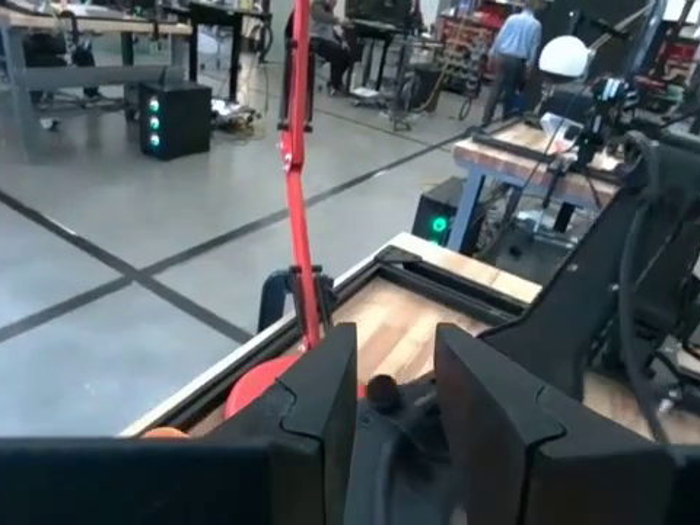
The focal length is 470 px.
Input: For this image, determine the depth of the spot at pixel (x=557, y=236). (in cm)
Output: It's roughly 249.6 centimetres from the lens.
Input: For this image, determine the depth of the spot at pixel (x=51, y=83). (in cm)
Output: It's roughly 290.6 centimetres from the lens.
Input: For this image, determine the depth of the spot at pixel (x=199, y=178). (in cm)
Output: It's roughly 310.3 centimetres from the lens.
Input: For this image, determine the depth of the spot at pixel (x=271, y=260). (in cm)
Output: It's roughly 236.7 centimetres from the lens.
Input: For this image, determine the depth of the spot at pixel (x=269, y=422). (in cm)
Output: It's roughly 6.3 centimetres from the lens.
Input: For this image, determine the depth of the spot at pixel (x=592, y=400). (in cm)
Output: It's roughly 56.7 centimetres from the lens.
